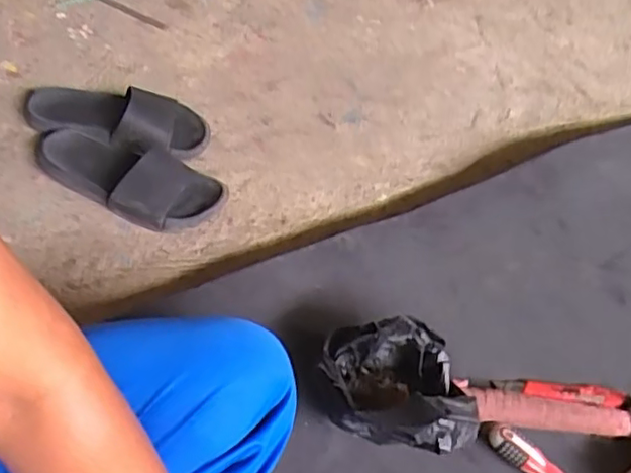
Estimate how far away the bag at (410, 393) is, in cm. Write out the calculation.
Edge pixels: (333, 411), (476, 411)
True span ≈ 16.1 cm
Span in the image = 476 - 333 = 143 px
Focal length ≈ 630 px
Depth = focal length · true span / span in the image = 630 · 16.1 / 143 = 70.9 cm
